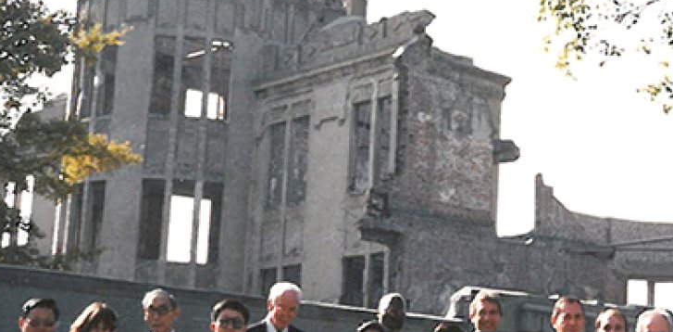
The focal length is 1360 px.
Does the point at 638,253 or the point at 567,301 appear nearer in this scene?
the point at 567,301

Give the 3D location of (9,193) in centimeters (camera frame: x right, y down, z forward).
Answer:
(-671, 56, 2842)

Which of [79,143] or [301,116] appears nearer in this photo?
[79,143]

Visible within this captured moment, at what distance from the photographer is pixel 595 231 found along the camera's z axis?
4396 cm

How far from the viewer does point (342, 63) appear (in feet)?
122

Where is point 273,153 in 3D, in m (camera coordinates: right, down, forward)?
(-1.83, -0.37, 39.83)

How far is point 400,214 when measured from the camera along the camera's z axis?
33480mm

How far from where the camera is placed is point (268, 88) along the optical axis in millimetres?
39981

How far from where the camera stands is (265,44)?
134 ft

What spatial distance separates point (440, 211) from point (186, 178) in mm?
8600

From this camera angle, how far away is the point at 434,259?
33.6 m

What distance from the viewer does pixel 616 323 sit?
380 inches

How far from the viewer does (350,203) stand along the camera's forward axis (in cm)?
3606

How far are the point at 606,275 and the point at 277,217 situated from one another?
30.9 ft

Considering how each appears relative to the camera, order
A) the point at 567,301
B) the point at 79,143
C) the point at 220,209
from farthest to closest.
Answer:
the point at 220,209, the point at 79,143, the point at 567,301

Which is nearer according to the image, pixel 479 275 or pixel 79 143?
pixel 79 143

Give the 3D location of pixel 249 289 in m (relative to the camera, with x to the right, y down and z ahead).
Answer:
(-2.49, 3.55, 39.22)

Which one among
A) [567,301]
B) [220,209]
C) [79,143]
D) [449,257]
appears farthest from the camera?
[220,209]

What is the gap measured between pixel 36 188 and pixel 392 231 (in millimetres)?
9843

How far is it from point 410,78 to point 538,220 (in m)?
7.66

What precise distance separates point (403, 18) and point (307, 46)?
448 centimetres

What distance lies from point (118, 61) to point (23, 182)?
1604 centimetres

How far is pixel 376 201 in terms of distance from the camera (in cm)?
3317
